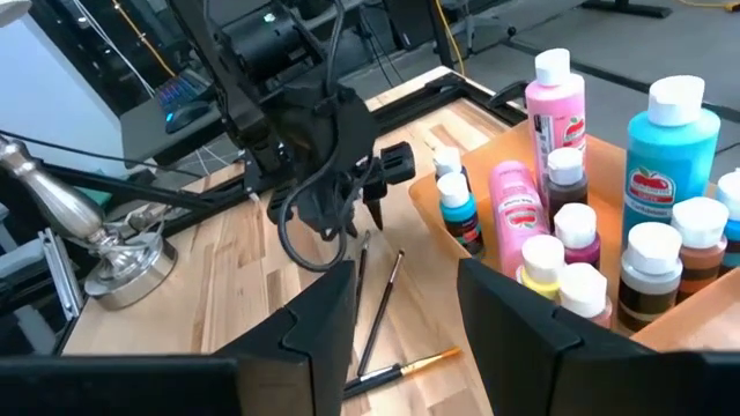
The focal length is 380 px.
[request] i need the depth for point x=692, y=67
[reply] 1.854 m.
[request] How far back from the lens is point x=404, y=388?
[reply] 0.320 m.
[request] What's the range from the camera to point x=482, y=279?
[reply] 0.088 m.
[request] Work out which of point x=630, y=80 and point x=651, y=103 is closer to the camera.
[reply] Point x=651, y=103.
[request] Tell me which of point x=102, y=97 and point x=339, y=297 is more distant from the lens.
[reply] Point x=102, y=97.
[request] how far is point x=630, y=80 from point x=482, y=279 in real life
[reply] 2.387 m.
